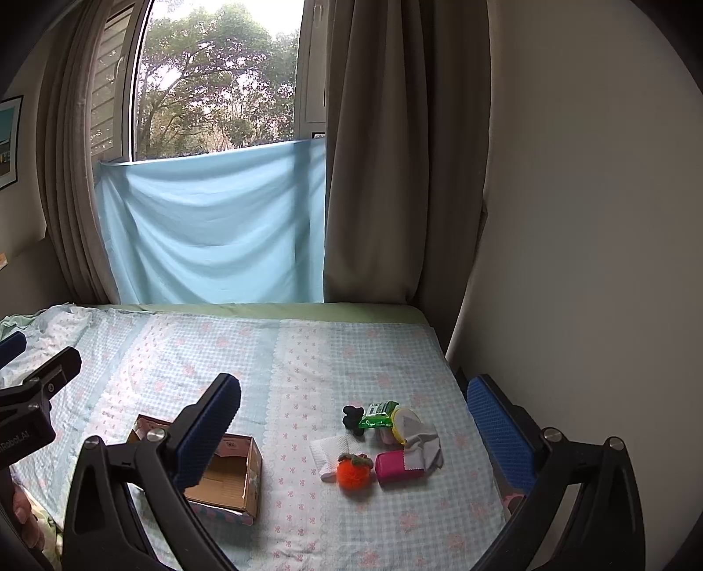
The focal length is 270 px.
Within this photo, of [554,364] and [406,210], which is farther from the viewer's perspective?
[406,210]

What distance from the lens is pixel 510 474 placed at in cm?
6.9

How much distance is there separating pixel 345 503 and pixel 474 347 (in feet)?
2.37

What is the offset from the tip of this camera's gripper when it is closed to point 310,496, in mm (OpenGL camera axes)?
(-90, -381, -330)

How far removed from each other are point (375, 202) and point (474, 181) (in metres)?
0.36

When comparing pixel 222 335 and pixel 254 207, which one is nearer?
pixel 222 335

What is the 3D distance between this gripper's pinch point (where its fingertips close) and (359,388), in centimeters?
63.0

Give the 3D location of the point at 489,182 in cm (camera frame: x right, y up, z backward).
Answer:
(47.6, 40.9, -78.7)

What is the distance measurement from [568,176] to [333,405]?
836 mm

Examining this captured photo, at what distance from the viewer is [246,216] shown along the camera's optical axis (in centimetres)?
107.2

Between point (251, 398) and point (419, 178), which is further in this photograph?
point (419, 178)

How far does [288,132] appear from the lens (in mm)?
933

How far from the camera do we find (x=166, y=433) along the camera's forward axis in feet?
0.21

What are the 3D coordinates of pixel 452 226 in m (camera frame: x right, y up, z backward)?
(0.360, 0.265, -0.901)

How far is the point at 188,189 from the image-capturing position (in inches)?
38.18

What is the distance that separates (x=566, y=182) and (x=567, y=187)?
1.4 cm

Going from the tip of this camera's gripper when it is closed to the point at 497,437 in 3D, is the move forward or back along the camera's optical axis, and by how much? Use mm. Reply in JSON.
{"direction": "back", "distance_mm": 46}

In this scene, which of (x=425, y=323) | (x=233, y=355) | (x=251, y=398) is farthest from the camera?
(x=425, y=323)

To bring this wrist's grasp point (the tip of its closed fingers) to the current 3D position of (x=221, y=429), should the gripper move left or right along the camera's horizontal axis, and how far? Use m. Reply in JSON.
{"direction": "left", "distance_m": 0.053}

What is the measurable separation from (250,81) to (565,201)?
1207mm

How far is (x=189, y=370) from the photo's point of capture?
721 mm

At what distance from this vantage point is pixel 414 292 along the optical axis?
1.06 meters

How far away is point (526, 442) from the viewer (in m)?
0.07

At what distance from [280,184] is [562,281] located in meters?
1.05

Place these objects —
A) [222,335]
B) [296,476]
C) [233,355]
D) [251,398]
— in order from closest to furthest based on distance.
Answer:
[296,476] → [251,398] → [233,355] → [222,335]

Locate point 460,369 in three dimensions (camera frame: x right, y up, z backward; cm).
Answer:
(44.8, -28.9, -103.9)

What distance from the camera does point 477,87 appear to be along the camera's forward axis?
62.7cm
